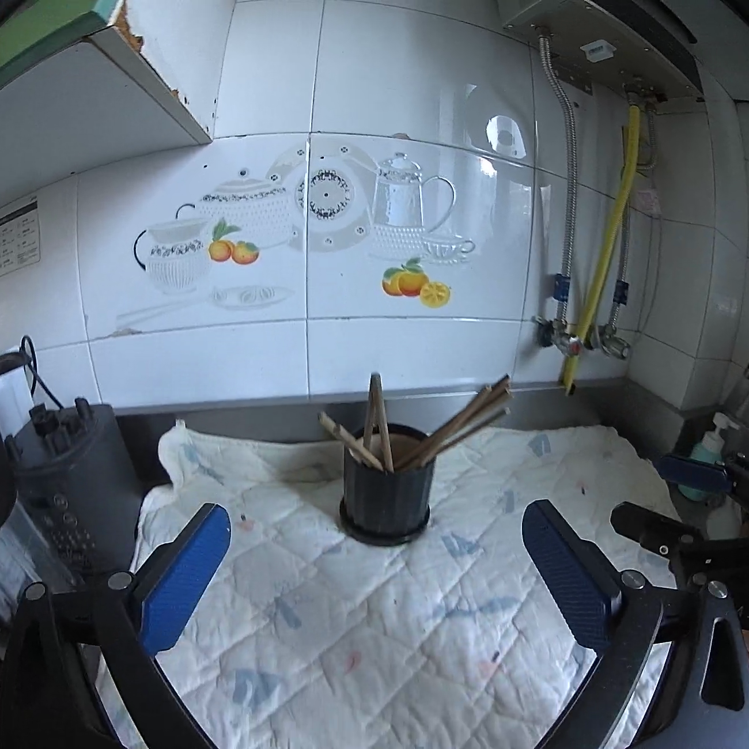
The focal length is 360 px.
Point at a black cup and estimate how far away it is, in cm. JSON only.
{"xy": [385, 508], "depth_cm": 37.0}
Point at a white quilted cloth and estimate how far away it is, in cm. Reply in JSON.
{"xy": [321, 638], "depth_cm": 27.2}
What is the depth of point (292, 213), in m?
0.382
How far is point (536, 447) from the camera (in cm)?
54.1
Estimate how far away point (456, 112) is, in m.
0.356
